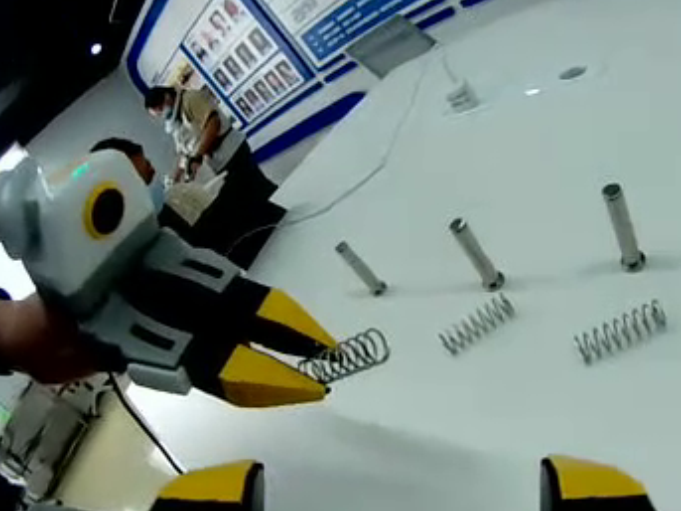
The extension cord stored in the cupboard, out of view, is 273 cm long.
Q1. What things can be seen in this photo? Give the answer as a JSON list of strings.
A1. ["white table", "metal springs", "metal pins", "grippers with yellow tips", "people", "wall board with portraits", "cables"]

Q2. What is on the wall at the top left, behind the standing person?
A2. a board with portrait photos

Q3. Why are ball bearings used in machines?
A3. They reduce friction between parts that move against each other.

Q4. distance the loose springs at (x=479, y=323) and the pins at (x=362, y=267)
A rough figure will do.
A4. 13 cm

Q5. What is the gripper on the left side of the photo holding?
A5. a metal spring

Q6. How much extra depth does the point at (x=626, y=88) have over the point at (x=554, y=400)? A rough figure will do.
A6. 16 cm

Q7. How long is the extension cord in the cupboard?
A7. 273 cm

Q8. Quick sanity check: the loose springs at (x=479, y=323) more than 10 cm out from the camera?
A8. Yes

